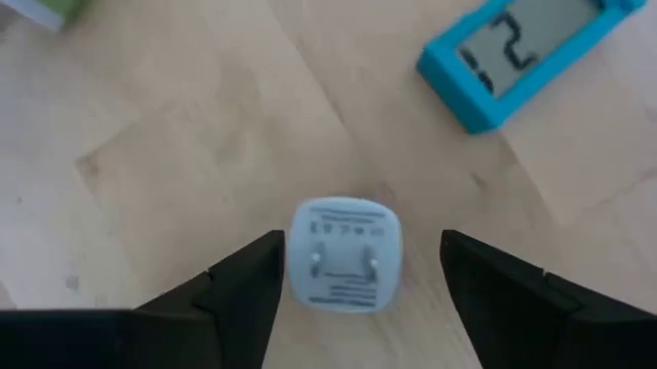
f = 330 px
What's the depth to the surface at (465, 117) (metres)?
0.109 metres.
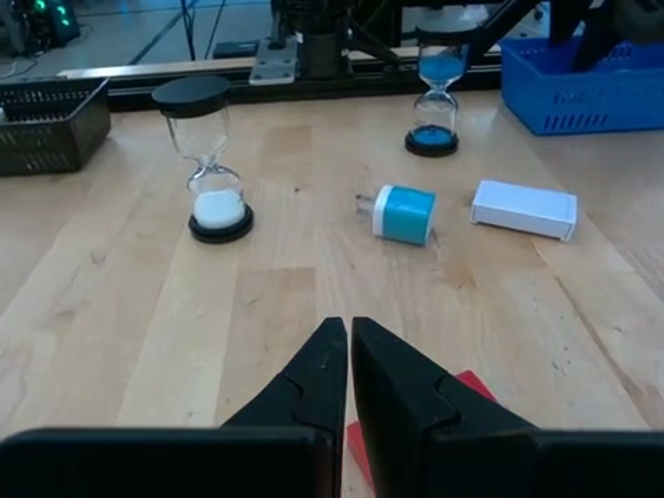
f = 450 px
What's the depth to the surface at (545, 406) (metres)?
0.204 metres.
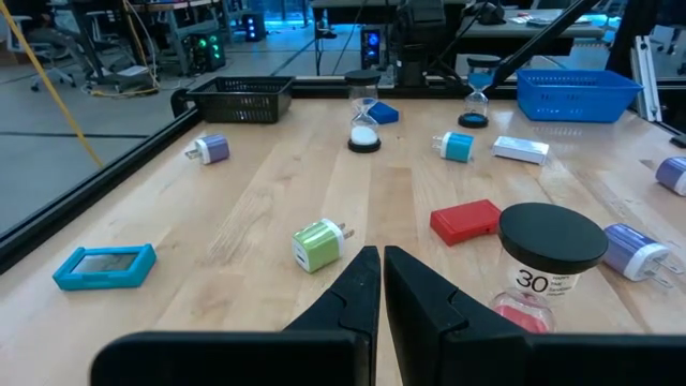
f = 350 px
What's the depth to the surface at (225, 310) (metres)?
0.250 metres.
